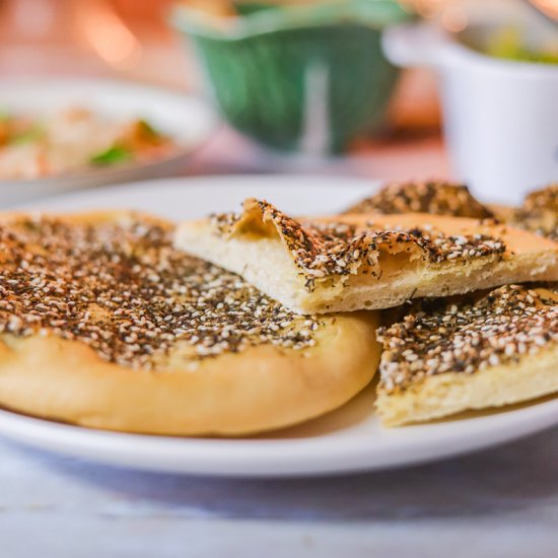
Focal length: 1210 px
The green vegetable in bowl at (112, 156) has a depth from the camera of 71.3 centimetres.
Taking depth into account, the spot at pixel (483, 430) and the food on plate at (423, 200) are 14.5 centimetres apart.
The range offset of the spot at pixel (498, 117) beyond the food on plate at (423, 200) is 10.1 centimetres.
As the crow flies, the spot at pixel (471, 64) to the green vegetable in bowl at (112, 156) is 21.9 centimetres.
The spot at pixel (268, 326) has a depth from the camera of 45.0 centimetres.
